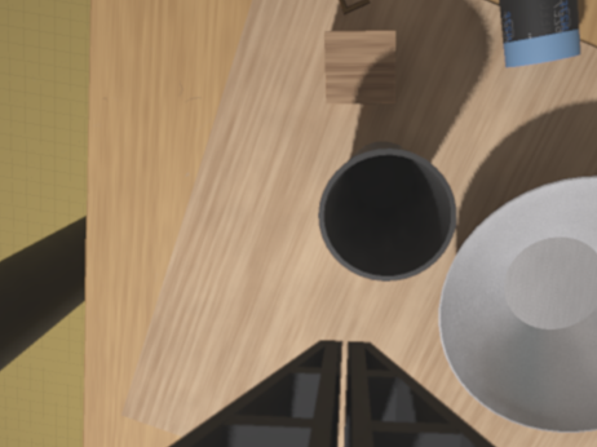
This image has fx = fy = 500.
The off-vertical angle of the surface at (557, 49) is 84°.
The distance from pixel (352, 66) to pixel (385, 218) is 11 cm.
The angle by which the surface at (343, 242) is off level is 84°.
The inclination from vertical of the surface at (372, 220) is 6°.
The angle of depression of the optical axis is 71°.
